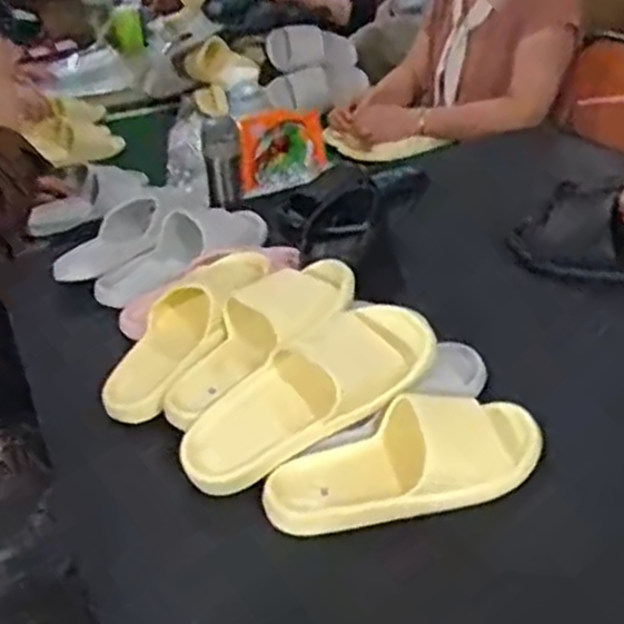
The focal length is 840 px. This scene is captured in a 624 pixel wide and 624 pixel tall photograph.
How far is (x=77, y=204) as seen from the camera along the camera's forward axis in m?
1.695

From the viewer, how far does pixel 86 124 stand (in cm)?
232.7

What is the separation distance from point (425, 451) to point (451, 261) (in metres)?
0.461

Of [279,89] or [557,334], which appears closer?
[557,334]

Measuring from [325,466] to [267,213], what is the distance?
676mm

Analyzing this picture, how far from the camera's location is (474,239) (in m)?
1.143

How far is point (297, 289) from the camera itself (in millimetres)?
902

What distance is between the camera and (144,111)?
2.413m

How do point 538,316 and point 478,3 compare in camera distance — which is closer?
point 538,316

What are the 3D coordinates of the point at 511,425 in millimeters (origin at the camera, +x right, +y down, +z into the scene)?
(181, 103, 764)

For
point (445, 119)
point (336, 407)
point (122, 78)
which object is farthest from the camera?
point (122, 78)

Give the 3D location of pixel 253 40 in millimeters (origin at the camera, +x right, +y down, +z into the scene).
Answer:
(-167, -767, 2347)

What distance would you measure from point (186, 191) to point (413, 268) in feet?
2.469

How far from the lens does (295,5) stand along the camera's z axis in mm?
2711

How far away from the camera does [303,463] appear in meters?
0.752

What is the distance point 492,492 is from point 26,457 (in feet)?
2.138

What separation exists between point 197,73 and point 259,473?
5.855 feet

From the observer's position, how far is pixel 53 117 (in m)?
2.218

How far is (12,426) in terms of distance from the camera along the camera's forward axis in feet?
3.635

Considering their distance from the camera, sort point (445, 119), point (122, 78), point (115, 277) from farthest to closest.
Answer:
point (122, 78), point (445, 119), point (115, 277)

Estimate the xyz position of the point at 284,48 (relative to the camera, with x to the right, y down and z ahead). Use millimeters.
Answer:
(-79, -744, 2347)

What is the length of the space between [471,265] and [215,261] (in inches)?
13.62
